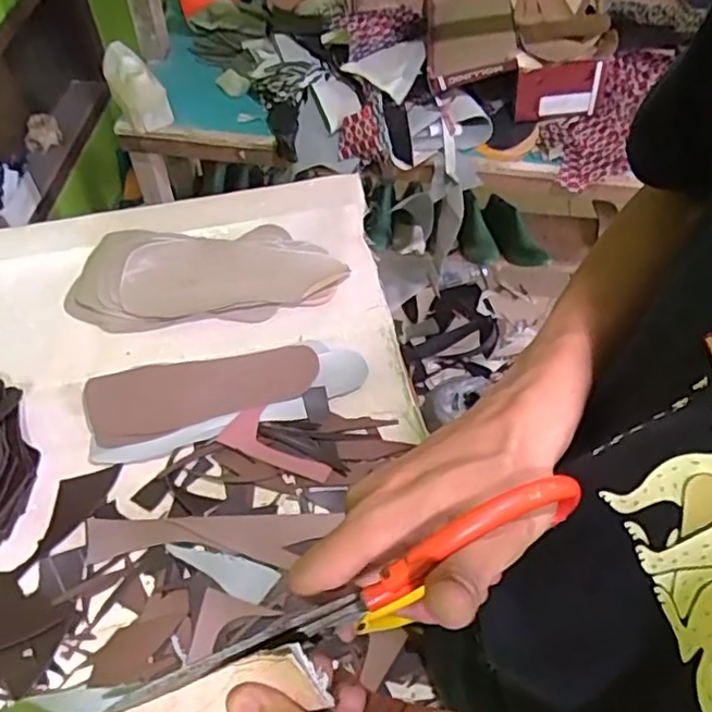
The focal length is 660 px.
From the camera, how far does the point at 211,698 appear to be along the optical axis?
0.26 m

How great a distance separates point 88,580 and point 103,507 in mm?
71

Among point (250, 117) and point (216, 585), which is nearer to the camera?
point (216, 585)

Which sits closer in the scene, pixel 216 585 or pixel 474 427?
pixel 474 427

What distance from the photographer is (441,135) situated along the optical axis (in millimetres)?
1073

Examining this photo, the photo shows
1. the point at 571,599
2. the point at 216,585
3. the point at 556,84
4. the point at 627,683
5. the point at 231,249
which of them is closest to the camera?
the point at 627,683

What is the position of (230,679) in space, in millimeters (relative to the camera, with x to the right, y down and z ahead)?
(-49, 126, 257)

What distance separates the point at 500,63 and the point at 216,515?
794 mm

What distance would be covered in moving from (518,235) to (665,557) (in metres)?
1.23

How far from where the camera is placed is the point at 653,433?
0.27 meters

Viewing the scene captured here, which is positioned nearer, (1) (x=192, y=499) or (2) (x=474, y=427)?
(2) (x=474, y=427)

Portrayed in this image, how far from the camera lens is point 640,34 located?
127.5 centimetres

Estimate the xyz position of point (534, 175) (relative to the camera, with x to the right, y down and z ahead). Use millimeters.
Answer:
(292, -295, 1085)

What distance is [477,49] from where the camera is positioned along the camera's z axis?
1.06 metres

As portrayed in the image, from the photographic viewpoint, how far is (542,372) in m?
0.34

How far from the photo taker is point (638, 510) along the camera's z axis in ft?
0.94

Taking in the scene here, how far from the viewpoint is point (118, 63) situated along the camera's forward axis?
1.07 metres

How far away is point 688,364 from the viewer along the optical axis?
0.26 meters

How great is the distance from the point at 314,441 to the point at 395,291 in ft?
3.29

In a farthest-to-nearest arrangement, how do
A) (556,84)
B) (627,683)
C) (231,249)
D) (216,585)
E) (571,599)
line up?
(556,84)
(231,249)
(216,585)
(571,599)
(627,683)

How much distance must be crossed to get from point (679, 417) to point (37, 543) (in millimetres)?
597

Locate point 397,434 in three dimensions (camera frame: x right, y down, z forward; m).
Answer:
(0.045, 0.084, 0.706)

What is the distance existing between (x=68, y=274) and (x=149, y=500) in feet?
1.03
